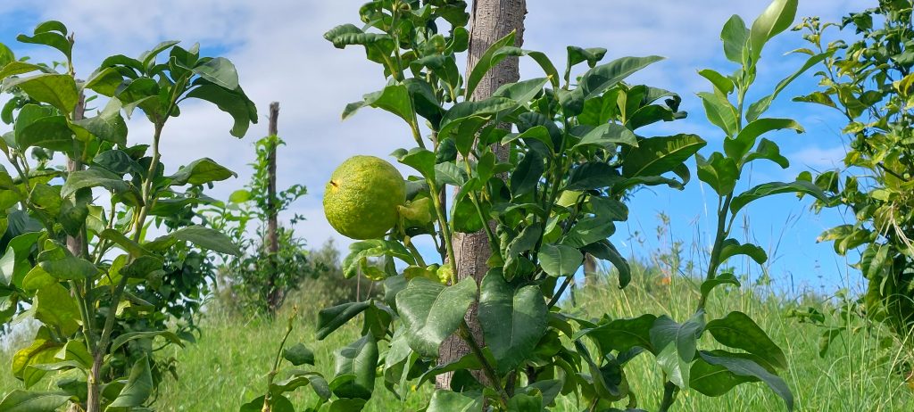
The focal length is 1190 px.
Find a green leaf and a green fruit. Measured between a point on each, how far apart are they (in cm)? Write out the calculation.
Green leaf: pixel (511, 320), depth ≈ 111.8 cm
Green fruit: pixel (364, 197), depth ≈ 119.6 cm
Offset across the image ≈ 18.5 cm
Depth offset = 119.6 − 111.8 = 7.8 cm
Distance = √(offset across the image² + depth offset²) = √(18.5² + 7.8²) = 20.1 cm
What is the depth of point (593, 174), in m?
1.205
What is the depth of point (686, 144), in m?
1.212
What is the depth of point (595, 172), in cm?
120.5
